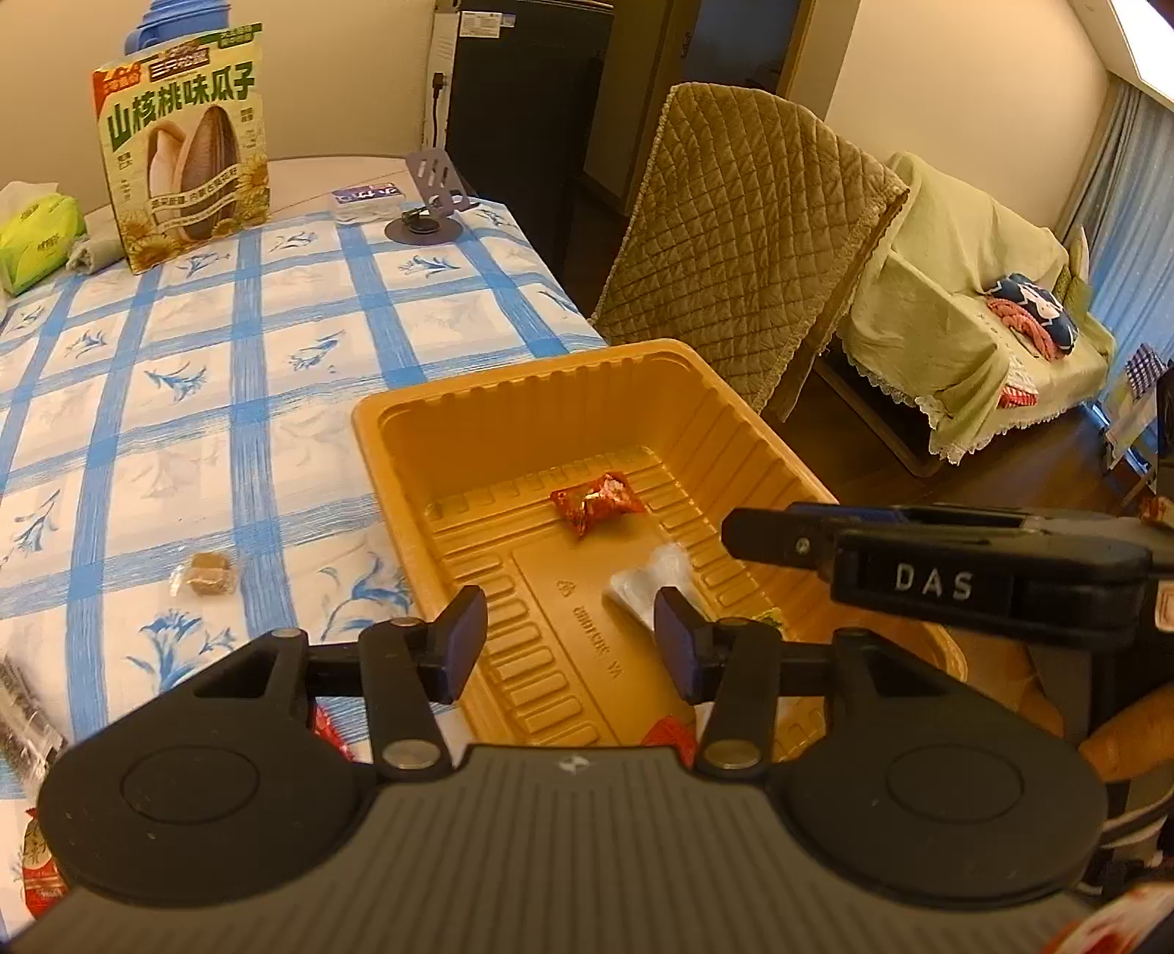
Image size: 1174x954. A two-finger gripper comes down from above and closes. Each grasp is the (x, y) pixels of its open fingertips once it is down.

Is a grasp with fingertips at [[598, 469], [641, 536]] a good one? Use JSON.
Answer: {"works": true}

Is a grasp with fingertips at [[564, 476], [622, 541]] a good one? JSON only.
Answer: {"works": true}

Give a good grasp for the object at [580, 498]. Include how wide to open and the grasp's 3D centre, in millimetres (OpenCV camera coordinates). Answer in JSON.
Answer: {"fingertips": [[580, 479], [621, 536]], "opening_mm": 46, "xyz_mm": [16, 25, 323]}

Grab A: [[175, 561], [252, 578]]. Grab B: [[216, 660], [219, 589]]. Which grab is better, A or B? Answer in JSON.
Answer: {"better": "A", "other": "finger_hits_object"}

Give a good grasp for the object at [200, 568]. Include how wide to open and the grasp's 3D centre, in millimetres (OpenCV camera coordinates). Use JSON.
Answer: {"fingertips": [[205, 609], [215, 545]], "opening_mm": 41, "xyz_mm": [-195, 60, 244]}

